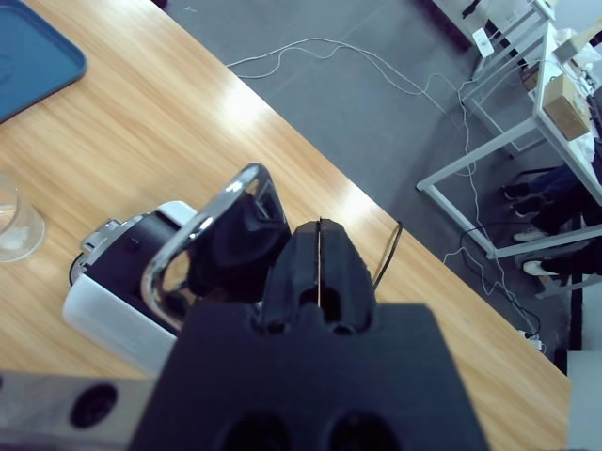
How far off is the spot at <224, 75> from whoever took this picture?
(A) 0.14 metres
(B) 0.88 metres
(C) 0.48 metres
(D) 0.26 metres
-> (C)
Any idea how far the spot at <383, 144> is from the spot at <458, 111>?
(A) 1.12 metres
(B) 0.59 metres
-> (A)
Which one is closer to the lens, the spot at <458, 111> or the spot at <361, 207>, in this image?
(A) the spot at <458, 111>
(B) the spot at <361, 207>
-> (B)
